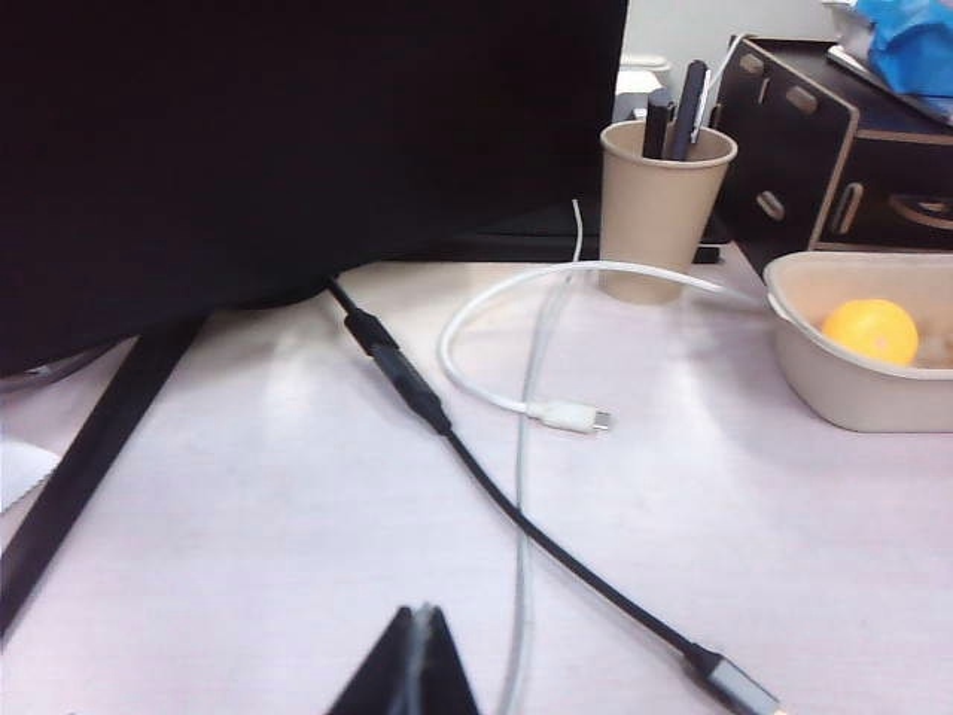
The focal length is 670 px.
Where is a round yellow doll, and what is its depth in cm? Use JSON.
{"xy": [871, 331], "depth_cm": 33.3}
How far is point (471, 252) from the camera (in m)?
0.457
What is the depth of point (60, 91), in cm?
23.5
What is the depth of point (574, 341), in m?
0.383
